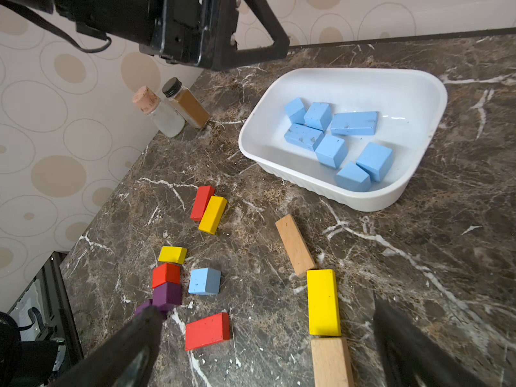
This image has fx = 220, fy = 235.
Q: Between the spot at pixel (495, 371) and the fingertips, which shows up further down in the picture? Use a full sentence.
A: In the picture, the spot at pixel (495, 371) appears further down.
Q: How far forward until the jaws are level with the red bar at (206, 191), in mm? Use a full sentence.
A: Measured along the approach axis, the fingertips are short of the red bar at (206, 191) by 293 mm.
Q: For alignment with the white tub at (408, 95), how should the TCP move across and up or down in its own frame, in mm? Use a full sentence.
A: Aligning the claw with the white tub at (408, 95) in the tool frame takes 173 mm right and 67 mm up.
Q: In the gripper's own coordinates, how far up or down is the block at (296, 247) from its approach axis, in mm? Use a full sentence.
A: The up/down move of the end effector in its own frame that lines it up with the block at (296, 247) is 93 mm down.
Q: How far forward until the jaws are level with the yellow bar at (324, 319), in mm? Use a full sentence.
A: Measured along the approach axis, the fingertips are short of the yellow bar at (324, 319) by 85 mm.
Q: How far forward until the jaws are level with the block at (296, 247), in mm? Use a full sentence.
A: Measured along the approach axis, the fingertips are short of the block at (296, 247) by 153 mm.
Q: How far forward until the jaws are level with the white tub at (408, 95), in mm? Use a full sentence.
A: Measured along the approach axis, the fingertips are short of the white tub at (408, 95) by 228 mm.
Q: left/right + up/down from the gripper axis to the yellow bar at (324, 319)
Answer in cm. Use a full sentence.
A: The alignment correction needed for the yellow bar at (324, 319) in the gripper frame is 5.9 cm right and 12.3 cm down.
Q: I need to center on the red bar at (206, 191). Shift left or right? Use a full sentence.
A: Relative to the end effector, the red bar at (206, 191) falls on the left.
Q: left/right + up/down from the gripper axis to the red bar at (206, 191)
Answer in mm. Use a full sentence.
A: To center the red bar at (206, 191) on the tool axis, the gripper moves 112 mm left and 89 mm down.
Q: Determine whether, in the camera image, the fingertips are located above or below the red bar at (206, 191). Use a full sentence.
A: In the camera image, the fingertips are below the red bar at (206, 191).
